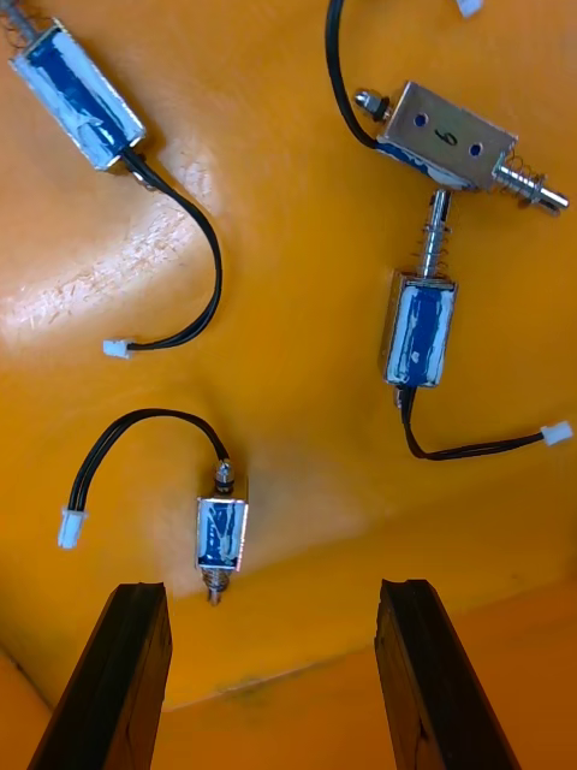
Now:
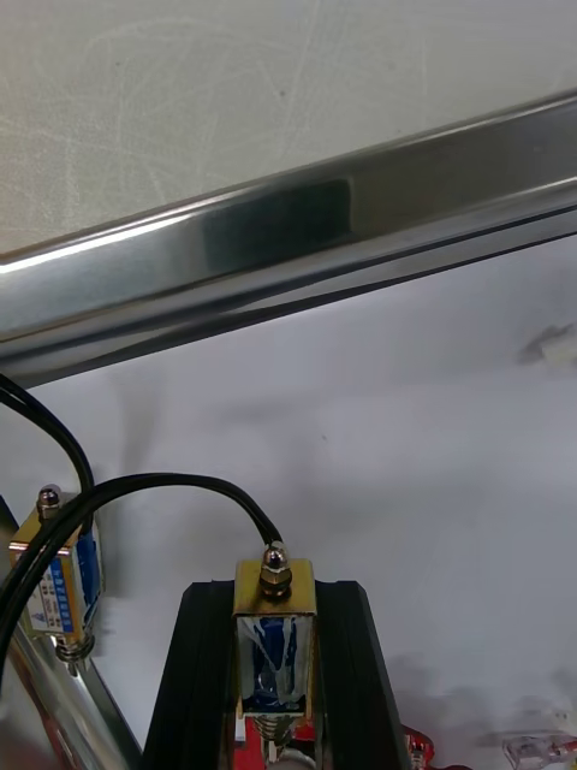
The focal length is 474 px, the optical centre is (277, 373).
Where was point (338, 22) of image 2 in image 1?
out of view
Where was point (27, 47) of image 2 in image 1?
out of view
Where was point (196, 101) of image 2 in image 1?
out of view
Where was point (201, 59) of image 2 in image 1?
out of view
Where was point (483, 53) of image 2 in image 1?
out of view
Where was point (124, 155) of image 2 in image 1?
out of view
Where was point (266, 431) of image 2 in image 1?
out of view
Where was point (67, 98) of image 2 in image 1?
out of view
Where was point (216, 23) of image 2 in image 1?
out of view
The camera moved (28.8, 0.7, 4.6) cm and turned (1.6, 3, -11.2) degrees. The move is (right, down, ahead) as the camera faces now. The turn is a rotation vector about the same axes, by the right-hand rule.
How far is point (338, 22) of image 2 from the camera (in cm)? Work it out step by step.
Same point in image 1: out of view, so can't triangulate
Depth ≈ 8.6 cm
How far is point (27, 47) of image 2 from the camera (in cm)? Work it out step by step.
Same point in image 1: out of view, so can't triangulate
Depth ≈ 8.6 cm
